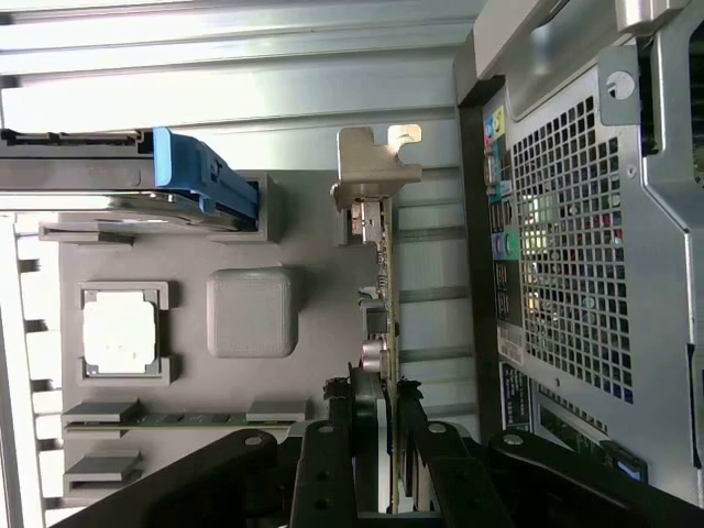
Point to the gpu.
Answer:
(385, 276)

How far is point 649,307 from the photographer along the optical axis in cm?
13.5

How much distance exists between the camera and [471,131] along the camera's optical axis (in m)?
0.27

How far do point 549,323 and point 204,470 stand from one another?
0.563ft

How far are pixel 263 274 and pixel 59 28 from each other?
26.6cm

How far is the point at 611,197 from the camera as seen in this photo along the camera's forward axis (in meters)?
0.15

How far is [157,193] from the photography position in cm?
13.1

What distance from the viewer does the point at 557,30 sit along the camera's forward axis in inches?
7.98

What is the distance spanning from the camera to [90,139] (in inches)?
5.07

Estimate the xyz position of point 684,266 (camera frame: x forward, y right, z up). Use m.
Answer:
(0.120, 0.094, 0.001)

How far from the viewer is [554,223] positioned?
0.19 m

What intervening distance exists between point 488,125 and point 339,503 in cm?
23.9

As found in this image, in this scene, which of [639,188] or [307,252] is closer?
[639,188]

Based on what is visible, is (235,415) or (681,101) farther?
(235,415)

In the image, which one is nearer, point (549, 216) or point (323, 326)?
point (549, 216)

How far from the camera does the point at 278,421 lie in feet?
0.85

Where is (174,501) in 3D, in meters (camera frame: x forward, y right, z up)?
(0.080, -0.033, -0.043)
